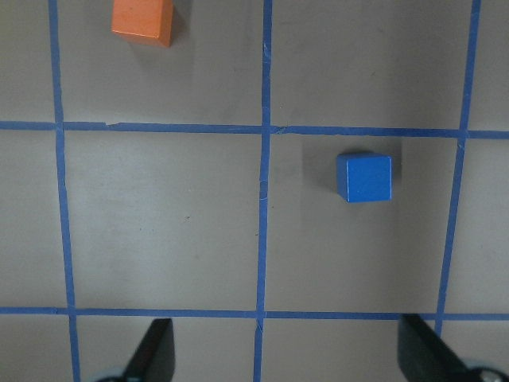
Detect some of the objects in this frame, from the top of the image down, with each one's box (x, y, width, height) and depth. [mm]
- orange cube: [111, 0, 62, 47], 375 mm
- blue cube: [336, 153, 56, 50], 404 mm

